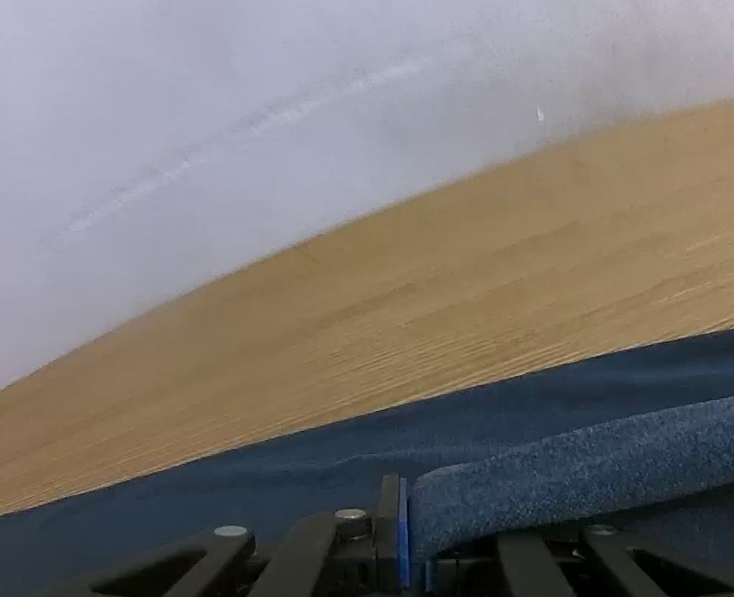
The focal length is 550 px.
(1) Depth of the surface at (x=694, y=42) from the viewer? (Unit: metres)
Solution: About 0.561 m
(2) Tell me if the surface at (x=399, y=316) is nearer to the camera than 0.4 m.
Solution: No
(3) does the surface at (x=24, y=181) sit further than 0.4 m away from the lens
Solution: Yes
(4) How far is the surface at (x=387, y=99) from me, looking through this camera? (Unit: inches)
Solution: About 24.1 in
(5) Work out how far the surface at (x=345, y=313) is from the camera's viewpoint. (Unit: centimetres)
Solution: About 53.8 cm
